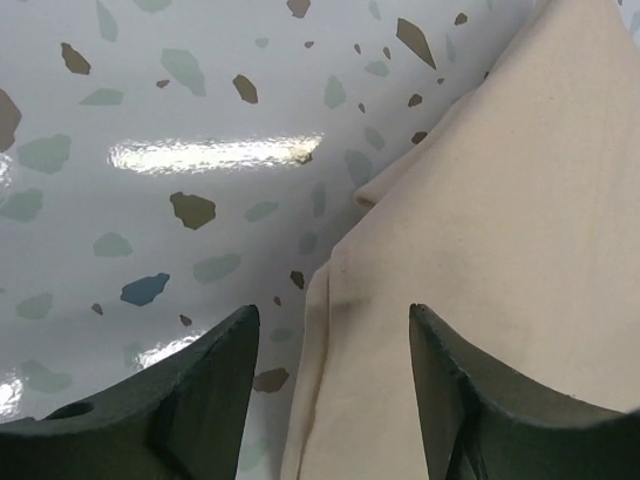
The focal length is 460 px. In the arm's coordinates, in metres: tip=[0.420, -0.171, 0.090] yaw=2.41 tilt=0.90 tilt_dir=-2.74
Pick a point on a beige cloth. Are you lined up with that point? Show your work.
Beige cloth: at (549, 220)
Going straight down, the gripper lands at: (306, 297)
Error right in the image ≈ 0.111 m
Error up in the image ≈ 0.028 m
Image right, in the arm's axes = (cos(yaw), sin(yaw)) = (cos(2.41), sin(2.41)) = (-0.744, 0.668)
Image up, in the arm's axes = (-sin(yaw), cos(yaw)) = (-0.668, -0.744)
Move = error right × image right + error up × image up = 0.111 × (-0.744, 0.668) + 0.028 × (-0.668, -0.744) = (-0.101, 0.053) m
Target = tip + move = (0.420, -0.171) + (-0.101, 0.053) = (0.319, -0.118) m
Distance to move = √((-0.101)² + 0.053²) = 0.114 m
Lined up (within 0.02 m)? 0.114 ≥ 0.02, so no
